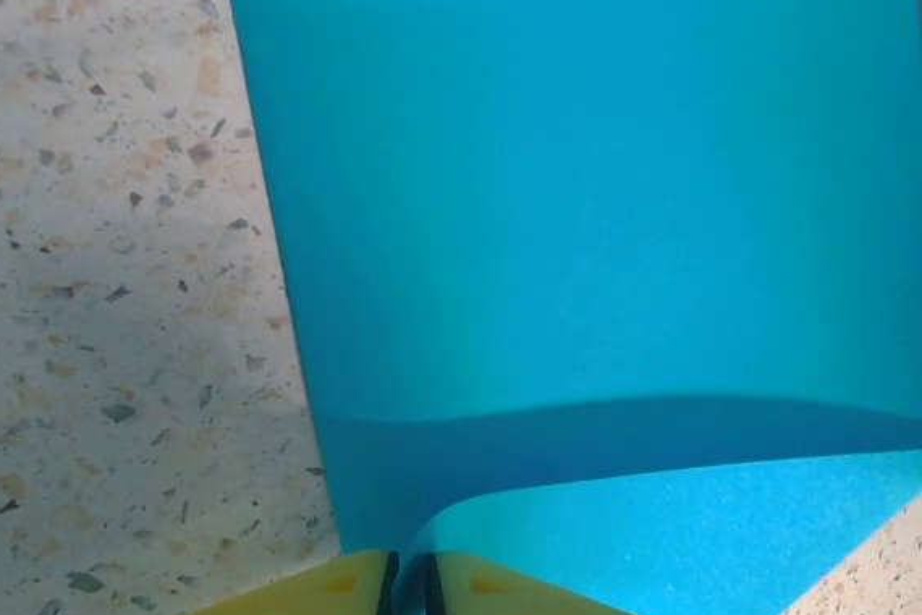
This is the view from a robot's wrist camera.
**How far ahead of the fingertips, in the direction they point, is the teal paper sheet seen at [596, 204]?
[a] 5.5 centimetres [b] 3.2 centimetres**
a

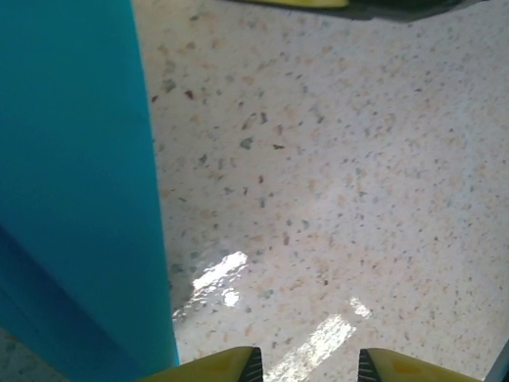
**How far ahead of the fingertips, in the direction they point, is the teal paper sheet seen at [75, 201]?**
0.8 centimetres

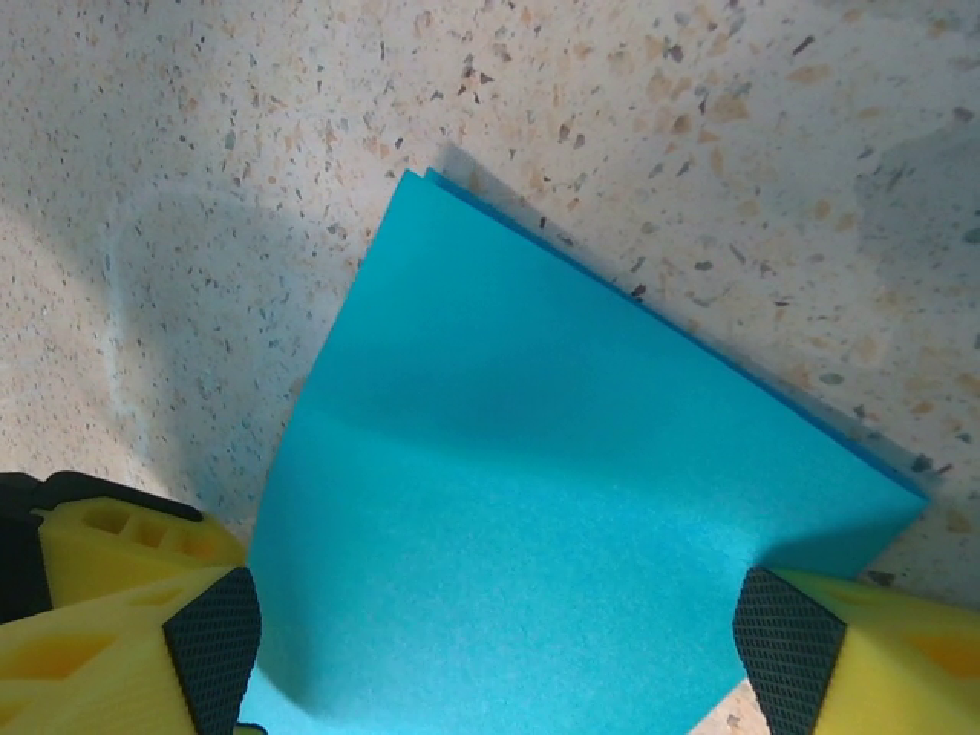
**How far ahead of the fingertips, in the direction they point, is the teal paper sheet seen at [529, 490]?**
1.8 centimetres

